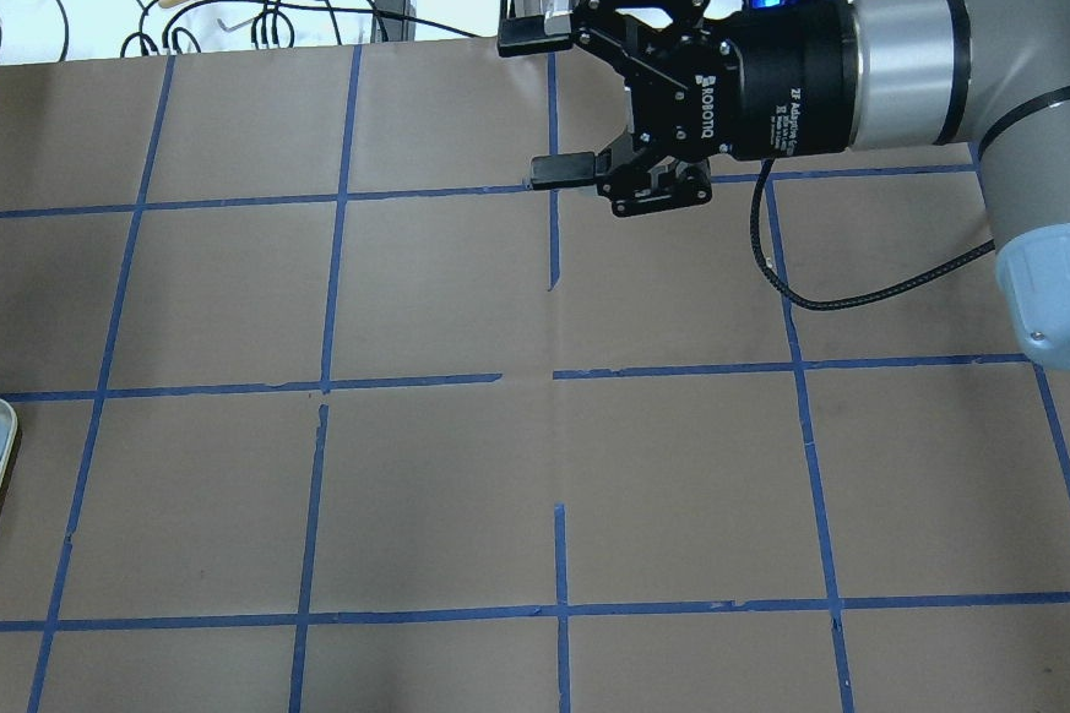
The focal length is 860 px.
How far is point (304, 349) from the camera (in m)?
0.915
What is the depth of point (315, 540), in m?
0.825
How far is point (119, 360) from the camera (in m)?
0.917
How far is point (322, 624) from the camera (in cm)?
79.3
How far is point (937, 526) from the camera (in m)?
0.799
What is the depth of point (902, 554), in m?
0.792
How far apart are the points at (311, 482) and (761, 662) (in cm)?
45.8
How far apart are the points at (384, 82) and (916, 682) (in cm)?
87.9
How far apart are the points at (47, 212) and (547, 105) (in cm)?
60.4
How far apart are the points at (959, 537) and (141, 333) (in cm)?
86.0
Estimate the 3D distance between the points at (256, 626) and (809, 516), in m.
0.527
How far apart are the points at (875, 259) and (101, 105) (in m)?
0.949
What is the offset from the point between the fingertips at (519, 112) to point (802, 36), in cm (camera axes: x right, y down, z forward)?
13.7, -1.7, -6.1
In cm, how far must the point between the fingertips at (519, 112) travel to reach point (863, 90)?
17.7
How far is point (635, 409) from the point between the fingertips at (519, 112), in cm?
44.2
